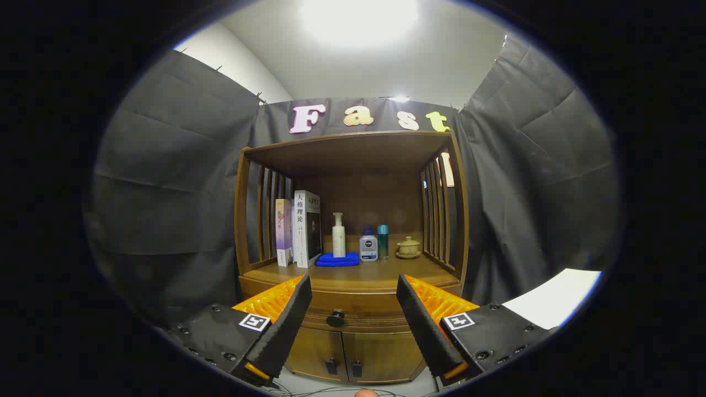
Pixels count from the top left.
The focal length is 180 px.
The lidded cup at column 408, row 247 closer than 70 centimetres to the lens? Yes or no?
Yes
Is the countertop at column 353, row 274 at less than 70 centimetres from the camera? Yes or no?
Yes
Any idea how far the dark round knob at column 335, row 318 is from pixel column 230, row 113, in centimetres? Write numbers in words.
One hundred fifty-three centimetres
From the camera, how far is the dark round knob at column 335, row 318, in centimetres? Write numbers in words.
Thirty-one centimetres
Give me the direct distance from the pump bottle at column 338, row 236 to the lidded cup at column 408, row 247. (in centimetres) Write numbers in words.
Twenty-four centimetres
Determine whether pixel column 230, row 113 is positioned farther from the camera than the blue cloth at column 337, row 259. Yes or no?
Yes
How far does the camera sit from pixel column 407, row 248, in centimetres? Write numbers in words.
Fifty-seven centimetres
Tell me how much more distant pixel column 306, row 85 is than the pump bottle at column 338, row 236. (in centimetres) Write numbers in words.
One hundred eighty-three centimetres
